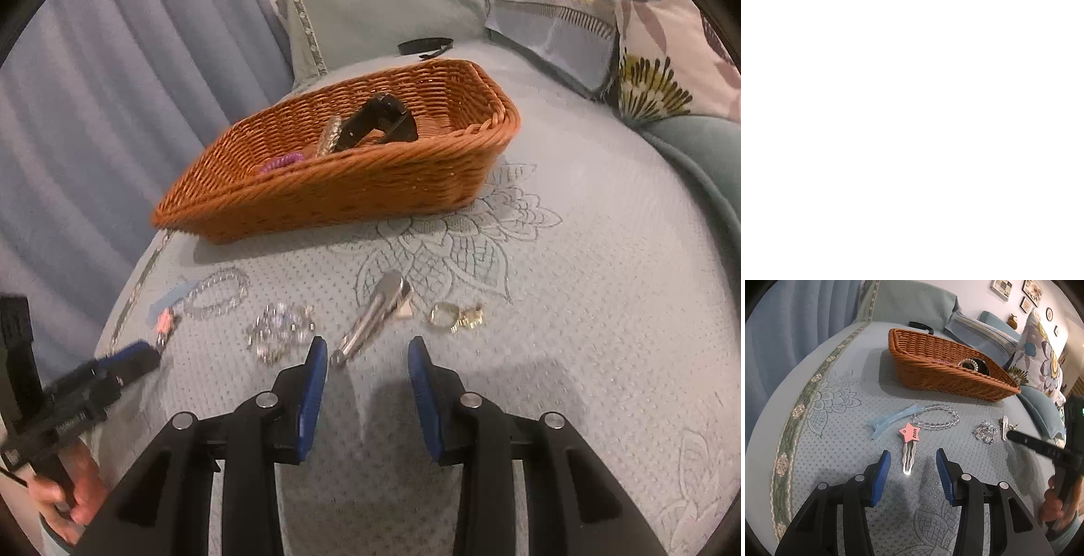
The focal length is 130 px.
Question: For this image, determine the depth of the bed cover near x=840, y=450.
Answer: Approximately 12.0 centimetres

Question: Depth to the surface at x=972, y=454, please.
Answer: Approximately 15.5 centimetres

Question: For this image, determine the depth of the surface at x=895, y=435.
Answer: Approximately 14.7 centimetres

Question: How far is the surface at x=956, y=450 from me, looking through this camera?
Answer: Approximately 15.3 centimetres

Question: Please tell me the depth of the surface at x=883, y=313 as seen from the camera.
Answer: Approximately 73.9 centimetres

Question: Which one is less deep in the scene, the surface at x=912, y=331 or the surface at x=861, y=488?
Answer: The surface at x=861, y=488

